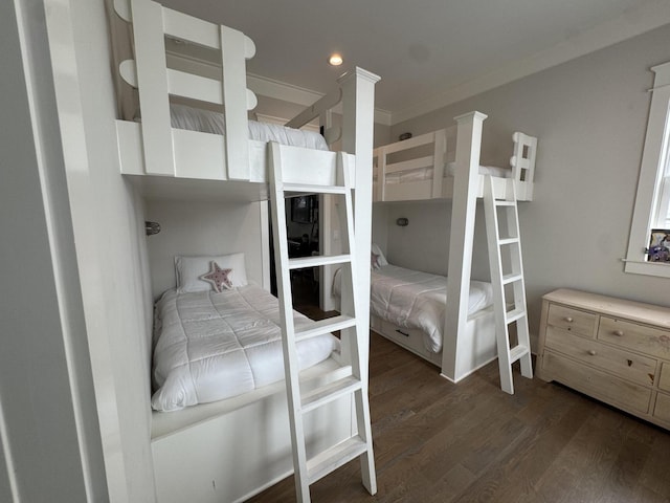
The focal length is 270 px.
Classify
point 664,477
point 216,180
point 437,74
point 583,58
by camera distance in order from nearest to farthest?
point 216,180, point 664,477, point 583,58, point 437,74

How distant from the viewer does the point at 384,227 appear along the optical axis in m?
4.25

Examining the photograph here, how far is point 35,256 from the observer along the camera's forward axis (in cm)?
35

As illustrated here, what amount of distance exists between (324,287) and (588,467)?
2790 mm

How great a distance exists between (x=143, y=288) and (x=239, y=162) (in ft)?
3.64

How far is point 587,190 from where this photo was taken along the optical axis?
2.30 metres

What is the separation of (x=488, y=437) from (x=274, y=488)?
50.2 inches

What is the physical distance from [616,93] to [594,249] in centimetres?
123

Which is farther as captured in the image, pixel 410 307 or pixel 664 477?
pixel 410 307

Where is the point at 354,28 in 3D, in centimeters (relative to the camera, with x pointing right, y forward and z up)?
(16, 218, 179)

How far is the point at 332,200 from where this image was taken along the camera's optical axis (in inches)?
139

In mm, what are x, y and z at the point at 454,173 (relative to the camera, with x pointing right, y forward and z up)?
(931, 2107, 605)

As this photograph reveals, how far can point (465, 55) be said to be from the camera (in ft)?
8.29

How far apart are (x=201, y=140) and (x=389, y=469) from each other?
1803 mm

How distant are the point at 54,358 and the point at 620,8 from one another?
346 centimetres

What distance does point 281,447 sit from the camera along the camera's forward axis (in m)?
1.35

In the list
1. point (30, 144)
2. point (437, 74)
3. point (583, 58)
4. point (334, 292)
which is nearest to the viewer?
point (30, 144)

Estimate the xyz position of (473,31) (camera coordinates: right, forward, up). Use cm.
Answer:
(112, 220, 178)

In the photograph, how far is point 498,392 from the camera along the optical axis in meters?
2.08

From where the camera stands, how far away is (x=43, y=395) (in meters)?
0.37

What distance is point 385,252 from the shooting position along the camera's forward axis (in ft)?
14.0

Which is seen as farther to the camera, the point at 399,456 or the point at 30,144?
the point at 399,456

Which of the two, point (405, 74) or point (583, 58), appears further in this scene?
point (405, 74)
